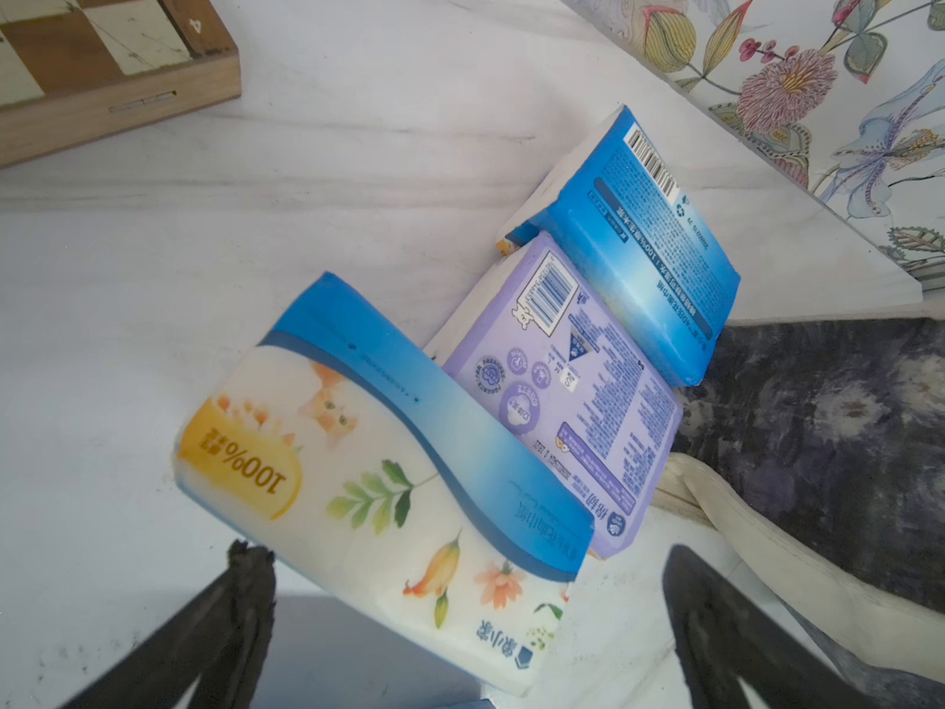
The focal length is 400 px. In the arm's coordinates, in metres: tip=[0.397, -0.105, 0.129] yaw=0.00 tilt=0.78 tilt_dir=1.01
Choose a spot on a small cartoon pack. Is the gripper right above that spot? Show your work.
Small cartoon pack: pixel (388, 491)
Going straight down, the gripper lands at: (427, 539)
Gap right in the image ≈ -0.012 m
Gap up in the image ≈ 0.014 m
Image right, in the arm's axes = (cos(yaw), sin(yaw)) = (cos(0.00), sin(0.00)) = (1.000, 0.000)
Image up, in the arm's axes = (-sin(yaw), cos(yaw)) = (0.000, 1.000)
Move = gap right · image right + gap up · image up = -0.012 · (1.000, 0.000) + 0.014 · (0.000, 1.000) = (-0.012, 0.014) m
Goal = tip + move = (0.397, -0.105) + (-0.012, 0.014) = (0.385, -0.091) m
Distance to move = √((-0.012)² + 0.014²) = 0.018 m
Lined up (within 0.02 m)? 0.018 < 0.02, so yes
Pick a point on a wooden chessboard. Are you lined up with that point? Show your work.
Wooden chessboard: pixel (64, 80)
Going straight down, the gripper lands at: (427, 539)
Gap right in the image ≈ -0.118 m
Gap up in the image ≈ 0.146 m
Image right, in the arm's axes = (cos(yaw), sin(yaw)) = (cos(0.00), sin(0.00)) = (1.000, 0.000)
Image up, in the arm's axes = (-sin(yaw), cos(yaw)) = (0.000, 1.000)
Move = gap right · image right + gap up · image up = -0.118 · (1.000, 0.000) + 0.146 · (0.000, 1.000) = (-0.118, 0.146) m
Goal = tip + move = (0.397, -0.105) + (-0.118, 0.146) = (0.279, 0.041) m
Distance to move = √((-0.118)² + 0.146²) = 0.188 m
Lined up (within 0.02 m)? 0.188 ≥ 0.02, so no
